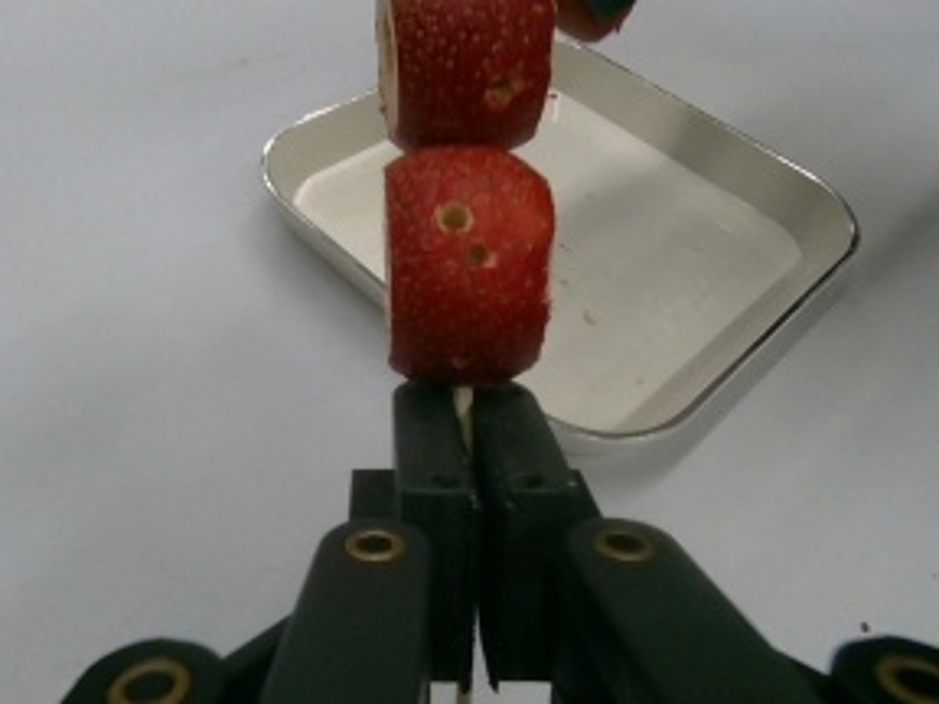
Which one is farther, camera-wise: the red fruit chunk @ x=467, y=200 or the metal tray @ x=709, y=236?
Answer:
metal tray
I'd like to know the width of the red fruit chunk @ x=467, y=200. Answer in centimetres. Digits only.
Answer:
1.9
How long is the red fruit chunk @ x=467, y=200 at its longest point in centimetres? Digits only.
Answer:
3.0
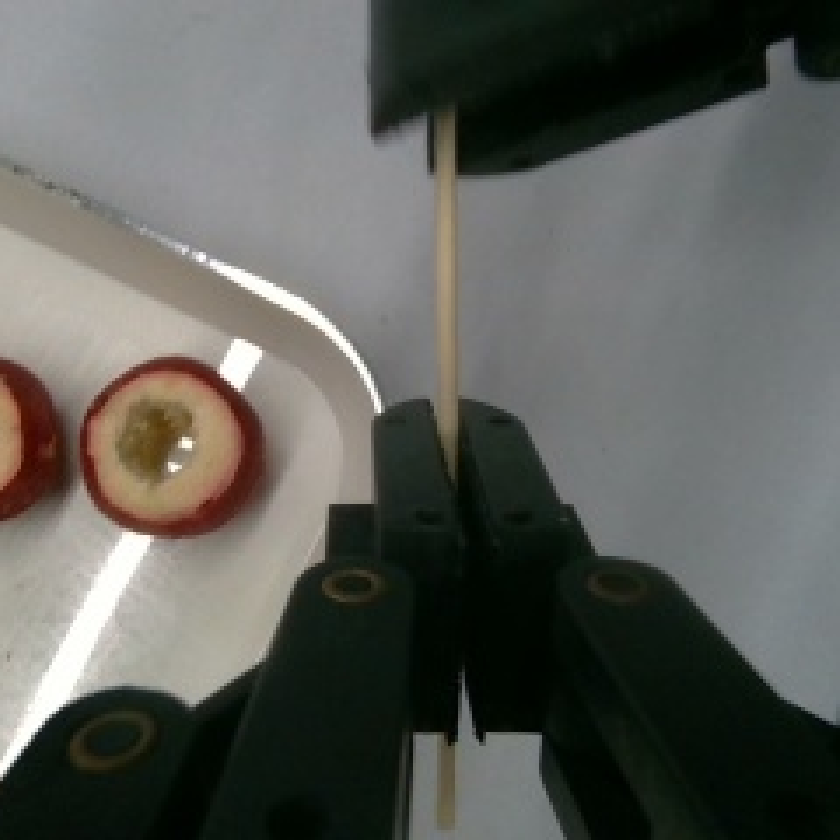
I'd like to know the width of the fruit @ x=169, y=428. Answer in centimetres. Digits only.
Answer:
2.7
